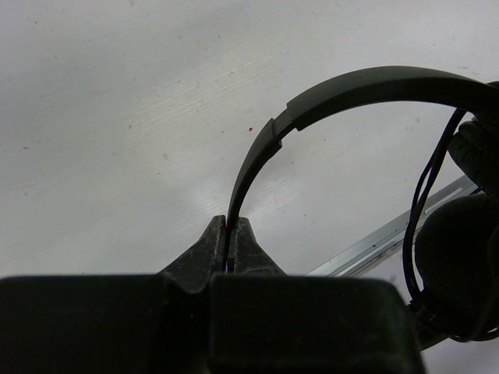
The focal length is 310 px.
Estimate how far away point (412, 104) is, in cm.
40.1
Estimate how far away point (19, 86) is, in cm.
27.4
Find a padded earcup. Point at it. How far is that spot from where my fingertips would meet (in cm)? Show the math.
Where the fingertips would meet: at (232, 224), depth ≈ 14.9 cm
Padded earcup: at (454, 234), depth ≈ 16.7 cm
Ahead = object depth − fingertip depth = 16.7 − 14.9 = 1.8 cm
Right of the fingertips ≈ 12.2 cm
Down from the fingertips ≈ 0.8 cm
Straight-line distance = √(ahead² + right² + down²) = √(1.8² + 12.2² + 0.8²) = 12.4 cm
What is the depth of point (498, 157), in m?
0.115
